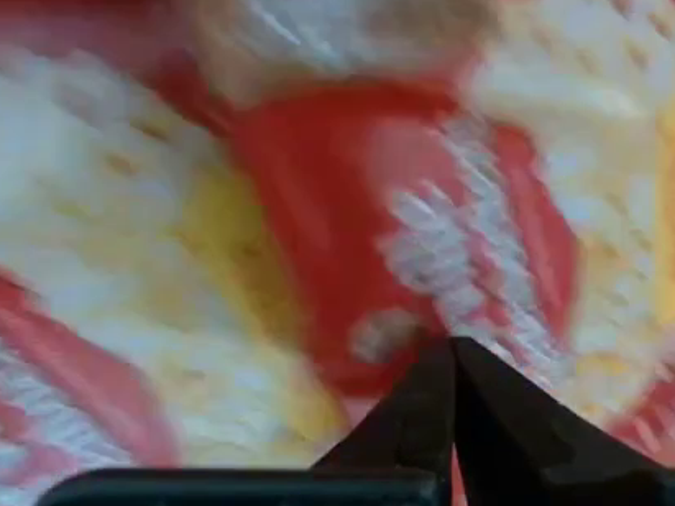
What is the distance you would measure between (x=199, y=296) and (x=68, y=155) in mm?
31

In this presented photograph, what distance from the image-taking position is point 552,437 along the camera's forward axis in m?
0.062

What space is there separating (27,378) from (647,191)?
13.2 cm

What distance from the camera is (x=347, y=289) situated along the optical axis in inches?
4.01

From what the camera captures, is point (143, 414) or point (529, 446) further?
point (143, 414)

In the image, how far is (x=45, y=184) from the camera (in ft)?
0.290

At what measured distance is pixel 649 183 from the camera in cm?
11.8

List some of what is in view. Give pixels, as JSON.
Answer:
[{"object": "popcorn bag", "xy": [362, 184]}]

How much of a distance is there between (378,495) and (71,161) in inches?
2.98

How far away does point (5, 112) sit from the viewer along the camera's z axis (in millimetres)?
85

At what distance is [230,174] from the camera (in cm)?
9.6

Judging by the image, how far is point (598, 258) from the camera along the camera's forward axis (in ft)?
0.399

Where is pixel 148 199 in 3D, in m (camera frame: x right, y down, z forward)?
(-0.031, -0.009, 0.093)

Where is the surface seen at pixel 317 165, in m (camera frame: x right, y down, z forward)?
(-0.003, -0.015, 0.095)

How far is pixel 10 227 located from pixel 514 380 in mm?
82

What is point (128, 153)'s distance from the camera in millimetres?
90

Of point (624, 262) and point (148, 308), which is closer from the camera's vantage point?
point (148, 308)

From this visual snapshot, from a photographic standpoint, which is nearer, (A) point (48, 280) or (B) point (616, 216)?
(A) point (48, 280)
